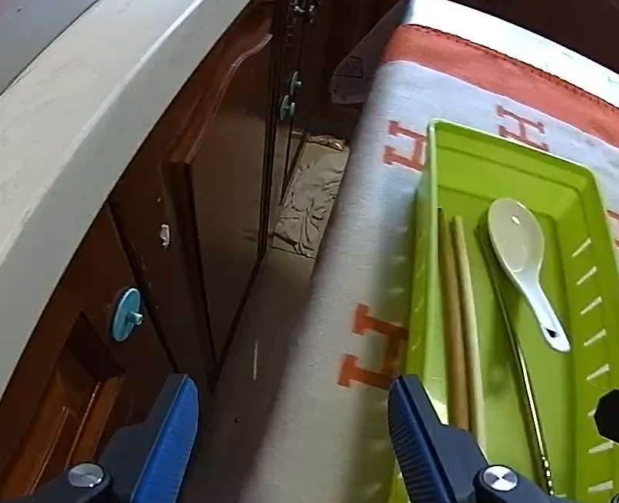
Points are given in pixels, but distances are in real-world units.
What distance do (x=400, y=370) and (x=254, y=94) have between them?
36.1 centimetres

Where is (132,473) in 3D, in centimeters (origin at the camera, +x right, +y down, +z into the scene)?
(-3.3, 4.1, 7.7)

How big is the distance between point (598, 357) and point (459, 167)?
141 millimetres

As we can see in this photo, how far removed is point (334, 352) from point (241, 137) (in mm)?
317

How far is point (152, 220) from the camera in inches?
11.87

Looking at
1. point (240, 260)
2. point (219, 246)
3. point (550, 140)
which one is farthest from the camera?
point (240, 260)

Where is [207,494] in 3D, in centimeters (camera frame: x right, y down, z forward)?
(-16.7, 40.4, 69.7)

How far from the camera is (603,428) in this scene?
0.477ft

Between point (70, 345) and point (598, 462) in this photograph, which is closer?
point (598, 462)

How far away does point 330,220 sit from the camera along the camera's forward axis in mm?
279

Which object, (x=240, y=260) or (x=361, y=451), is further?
(x=240, y=260)

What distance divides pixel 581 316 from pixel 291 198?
865 mm

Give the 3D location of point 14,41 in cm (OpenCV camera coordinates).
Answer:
(-12.5, -9.1, 15.8)

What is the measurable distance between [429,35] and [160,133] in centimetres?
27.7

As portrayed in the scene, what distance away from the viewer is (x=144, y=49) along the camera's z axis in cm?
18.6

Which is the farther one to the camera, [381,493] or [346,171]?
[346,171]

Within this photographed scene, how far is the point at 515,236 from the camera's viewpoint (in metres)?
0.263

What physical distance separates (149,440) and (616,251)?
25.3 centimetres

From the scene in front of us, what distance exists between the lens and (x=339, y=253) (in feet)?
0.844

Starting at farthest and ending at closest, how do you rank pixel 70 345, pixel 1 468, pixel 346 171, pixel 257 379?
pixel 257 379
pixel 346 171
pixel 70 345
pixel 1 468

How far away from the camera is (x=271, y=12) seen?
44.6 cm

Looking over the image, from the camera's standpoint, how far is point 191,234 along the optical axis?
16.18 inches

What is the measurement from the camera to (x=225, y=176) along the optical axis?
46.8 cm
